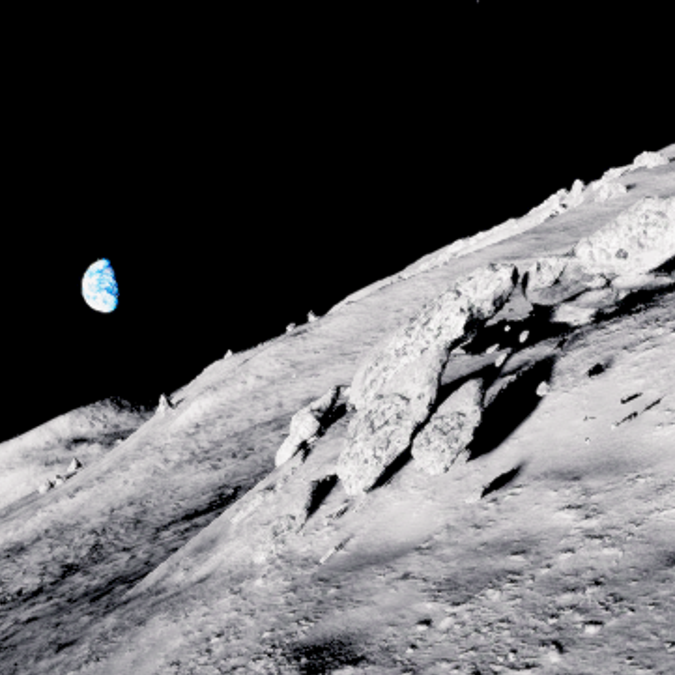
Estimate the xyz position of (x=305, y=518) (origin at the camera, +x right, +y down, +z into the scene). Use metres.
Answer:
(-0.31, 1.81, 6.07)

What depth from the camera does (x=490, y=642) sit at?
273cm

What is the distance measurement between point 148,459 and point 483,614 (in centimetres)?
7167

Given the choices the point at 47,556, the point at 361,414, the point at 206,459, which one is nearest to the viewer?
the point at 361,414

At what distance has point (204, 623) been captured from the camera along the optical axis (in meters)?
4.93

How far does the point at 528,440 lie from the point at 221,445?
5226 cm

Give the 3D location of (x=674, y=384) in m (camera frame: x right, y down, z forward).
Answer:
(2.39, 0.33, 4.26)

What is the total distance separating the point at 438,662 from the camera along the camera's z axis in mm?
2765

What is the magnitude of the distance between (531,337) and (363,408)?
319 cm

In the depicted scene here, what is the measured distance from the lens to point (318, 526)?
19.0 ft

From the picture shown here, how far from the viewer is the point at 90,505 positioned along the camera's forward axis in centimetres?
6006

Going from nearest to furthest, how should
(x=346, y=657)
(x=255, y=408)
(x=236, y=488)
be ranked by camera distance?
(x=346, y=657) < (x=236, y=488) < (x=255, y=408)

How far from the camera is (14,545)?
59612mm

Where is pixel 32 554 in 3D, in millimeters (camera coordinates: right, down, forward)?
(-23026, 16393, 46211)

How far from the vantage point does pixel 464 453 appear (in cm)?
534

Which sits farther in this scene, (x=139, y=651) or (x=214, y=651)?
(x=139, y=651)

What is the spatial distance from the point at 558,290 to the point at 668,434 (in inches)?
132

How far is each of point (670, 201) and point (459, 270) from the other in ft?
242

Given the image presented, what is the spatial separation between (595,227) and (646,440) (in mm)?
75214

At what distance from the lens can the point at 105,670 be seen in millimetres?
5174

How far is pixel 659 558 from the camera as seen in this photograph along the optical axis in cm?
276

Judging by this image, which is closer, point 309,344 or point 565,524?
point 565,524

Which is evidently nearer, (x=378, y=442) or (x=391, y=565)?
(x=391, y=565)
